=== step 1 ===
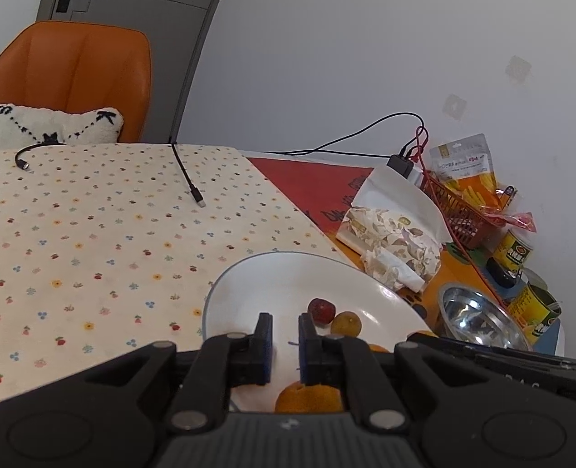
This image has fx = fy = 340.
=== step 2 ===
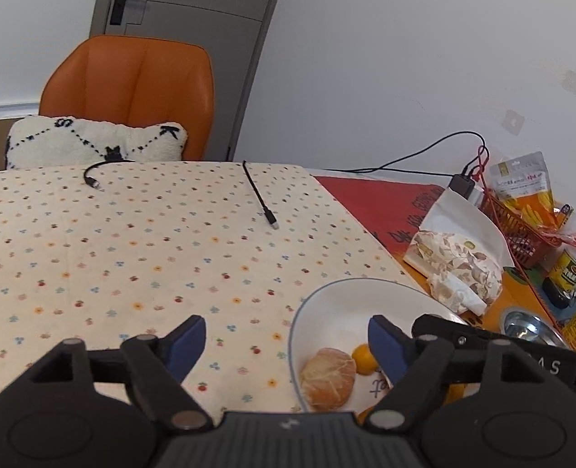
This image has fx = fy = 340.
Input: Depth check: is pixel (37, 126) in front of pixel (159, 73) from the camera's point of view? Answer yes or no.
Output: yes
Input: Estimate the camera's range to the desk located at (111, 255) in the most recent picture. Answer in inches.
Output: ~11.6 inches
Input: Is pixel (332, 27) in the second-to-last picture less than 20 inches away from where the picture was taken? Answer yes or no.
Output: no
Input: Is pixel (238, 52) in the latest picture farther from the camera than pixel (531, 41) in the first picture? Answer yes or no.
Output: yes
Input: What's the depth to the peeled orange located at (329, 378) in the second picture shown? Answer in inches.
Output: ~8.2 inches
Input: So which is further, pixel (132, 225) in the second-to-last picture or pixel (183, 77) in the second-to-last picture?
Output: pixel (183, 77) in the second-to-last picture
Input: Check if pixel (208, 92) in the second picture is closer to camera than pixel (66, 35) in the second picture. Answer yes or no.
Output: yes
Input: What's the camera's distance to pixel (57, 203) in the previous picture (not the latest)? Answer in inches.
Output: ~11.7 inches
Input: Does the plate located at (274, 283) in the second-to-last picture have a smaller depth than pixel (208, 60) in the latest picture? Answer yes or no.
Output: yes
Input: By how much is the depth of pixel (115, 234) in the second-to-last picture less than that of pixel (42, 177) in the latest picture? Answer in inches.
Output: 2.6 inches
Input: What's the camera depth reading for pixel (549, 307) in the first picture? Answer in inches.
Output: ~14.1 inches
